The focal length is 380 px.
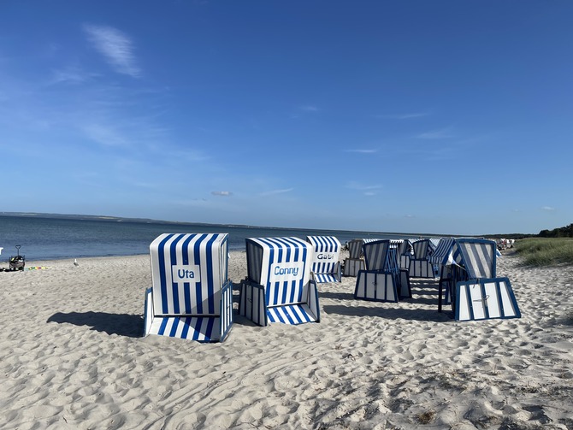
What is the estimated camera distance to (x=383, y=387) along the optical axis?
151 inches

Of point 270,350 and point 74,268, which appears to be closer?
point 270,350

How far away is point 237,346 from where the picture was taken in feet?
18.2

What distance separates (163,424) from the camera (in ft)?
11.4

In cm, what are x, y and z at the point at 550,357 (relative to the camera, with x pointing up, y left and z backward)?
(-166, -307, -443)

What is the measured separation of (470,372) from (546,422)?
4.70ft

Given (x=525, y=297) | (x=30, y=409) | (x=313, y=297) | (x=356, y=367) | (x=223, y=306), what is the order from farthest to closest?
(x=525, y=297) → (x=313, y=297) → (x=223, y=306) → (x=356, y=367) → (x=30, y=409)

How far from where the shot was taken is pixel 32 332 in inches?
247

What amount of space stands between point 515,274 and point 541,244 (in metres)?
11.6

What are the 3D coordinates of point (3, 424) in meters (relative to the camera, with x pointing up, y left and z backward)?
(-1.94, 2.61, -3.53)

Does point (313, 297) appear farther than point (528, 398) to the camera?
Yes

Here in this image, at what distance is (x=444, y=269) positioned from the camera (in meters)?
10.0

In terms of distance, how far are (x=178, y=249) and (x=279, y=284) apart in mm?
1993

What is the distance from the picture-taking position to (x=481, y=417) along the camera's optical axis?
2.90m

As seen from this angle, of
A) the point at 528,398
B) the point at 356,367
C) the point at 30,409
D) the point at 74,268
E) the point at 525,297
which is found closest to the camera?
the point at 528,398

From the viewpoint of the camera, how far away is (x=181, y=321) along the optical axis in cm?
613

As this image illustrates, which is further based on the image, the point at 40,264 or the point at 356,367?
the point at 40,264

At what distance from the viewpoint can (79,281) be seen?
12.7 metres

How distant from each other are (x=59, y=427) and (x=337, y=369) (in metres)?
2.90

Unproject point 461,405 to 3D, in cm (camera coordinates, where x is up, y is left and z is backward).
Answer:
(-157, -144, -314)

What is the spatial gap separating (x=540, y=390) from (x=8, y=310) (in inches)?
363

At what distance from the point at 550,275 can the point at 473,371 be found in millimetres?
10177

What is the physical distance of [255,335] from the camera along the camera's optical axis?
608cm
